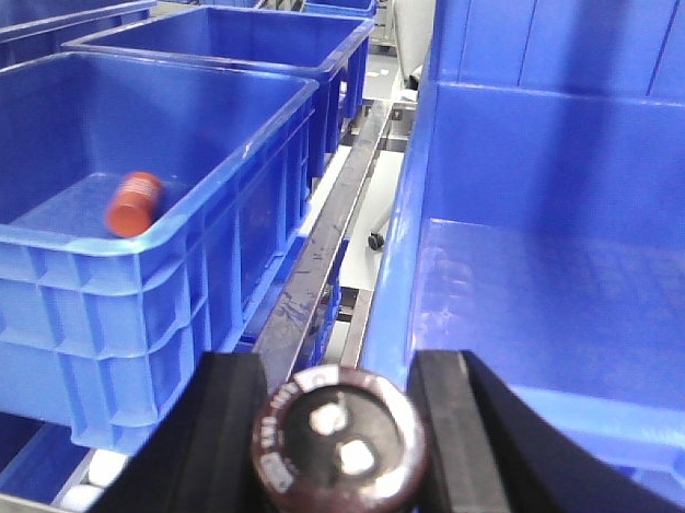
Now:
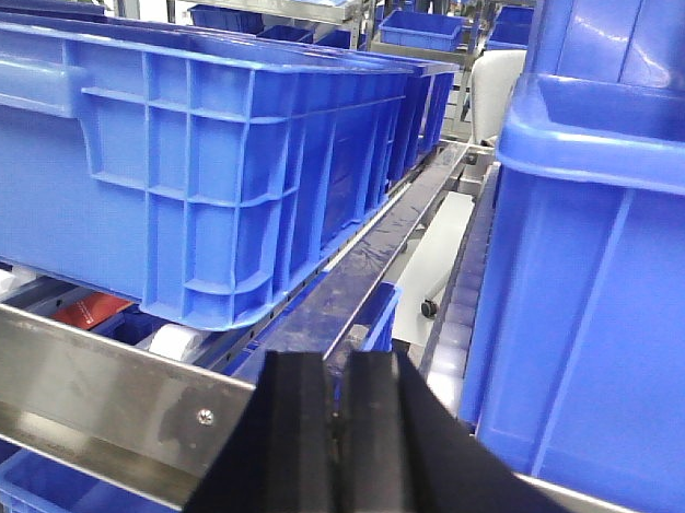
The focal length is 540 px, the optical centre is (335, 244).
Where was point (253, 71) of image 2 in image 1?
[136, 255]
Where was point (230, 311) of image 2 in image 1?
hidden
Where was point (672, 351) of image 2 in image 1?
hidden
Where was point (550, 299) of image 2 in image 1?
hidden
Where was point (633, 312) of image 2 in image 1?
hidden
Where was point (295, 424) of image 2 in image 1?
on the gripper
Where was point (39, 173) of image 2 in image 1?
out of view
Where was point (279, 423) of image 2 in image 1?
on the gripper
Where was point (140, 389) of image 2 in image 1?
out of view
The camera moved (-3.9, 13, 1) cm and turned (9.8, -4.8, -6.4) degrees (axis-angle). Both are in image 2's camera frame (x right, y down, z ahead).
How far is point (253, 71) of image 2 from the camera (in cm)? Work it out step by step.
Match in image 1: (136, 255)
Lens distortion: small
Corrected for the turn = (136, 255) rotated by (-9.8, 4.8, 6.4) degrees = (178, 327)
Disparity in y = 327 − 71 = 256 px
Pixels from centre = 327 − 244 = 83 px
Depth = (focal length × move down − pixels from centre × move ahead) ÷ disparity = (540 × 13 − 83 × 1) ÷ 256 = (7020 − 83) ÷ 256 = 6937 ÷ 256 = 27.1 cm
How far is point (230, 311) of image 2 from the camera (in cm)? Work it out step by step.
Match in image 1: hidden, so can't triangulate
Depth ≈ 32.9 cm
